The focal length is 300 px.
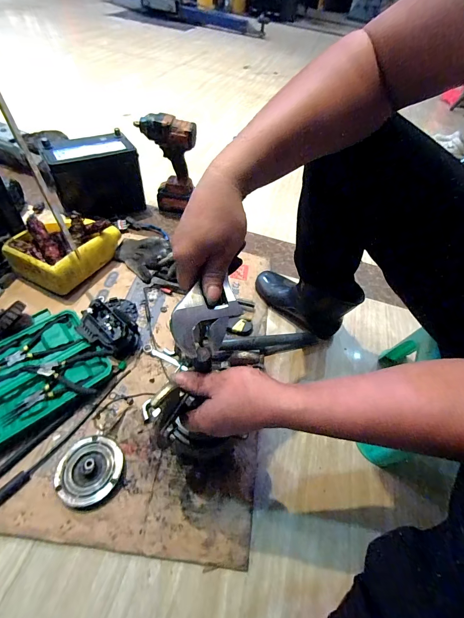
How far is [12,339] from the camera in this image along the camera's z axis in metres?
0.659

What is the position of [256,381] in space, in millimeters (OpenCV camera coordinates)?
(26, 70, 303)

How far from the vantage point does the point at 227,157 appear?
0.270 meters

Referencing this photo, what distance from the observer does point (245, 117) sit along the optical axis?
5.170 feet

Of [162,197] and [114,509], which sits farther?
[162,197]

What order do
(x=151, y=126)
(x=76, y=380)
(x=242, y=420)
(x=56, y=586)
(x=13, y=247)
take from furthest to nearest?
(x=151, y=126)
(x=13, y=247)
(x=76, y=380)
(x=56, y=586)
(x=242, y=420)

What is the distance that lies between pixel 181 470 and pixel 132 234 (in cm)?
65.6

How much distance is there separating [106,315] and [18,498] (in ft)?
1.081

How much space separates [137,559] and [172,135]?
2.992 feet

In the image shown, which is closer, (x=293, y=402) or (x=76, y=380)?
(x=293, y=402)

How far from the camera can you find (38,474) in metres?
0.535

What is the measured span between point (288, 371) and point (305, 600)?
36.2cm

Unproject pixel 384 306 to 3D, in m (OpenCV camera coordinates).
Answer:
(0.430, -0.014, 0.815)

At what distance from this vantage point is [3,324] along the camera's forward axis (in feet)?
2.164

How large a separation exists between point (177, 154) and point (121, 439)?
741 mm

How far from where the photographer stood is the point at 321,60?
0.284 metres

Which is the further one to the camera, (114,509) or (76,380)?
(76,380)

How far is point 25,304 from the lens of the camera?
27.32 inches

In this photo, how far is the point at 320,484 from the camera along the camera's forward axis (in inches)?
21.96

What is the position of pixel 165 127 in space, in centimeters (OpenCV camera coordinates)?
(-17.8, -50.0, 77.8)

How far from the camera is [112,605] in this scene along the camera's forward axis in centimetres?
46.8

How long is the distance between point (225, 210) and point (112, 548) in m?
0.536

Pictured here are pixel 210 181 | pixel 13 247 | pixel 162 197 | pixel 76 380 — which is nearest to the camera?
pixel 210 181
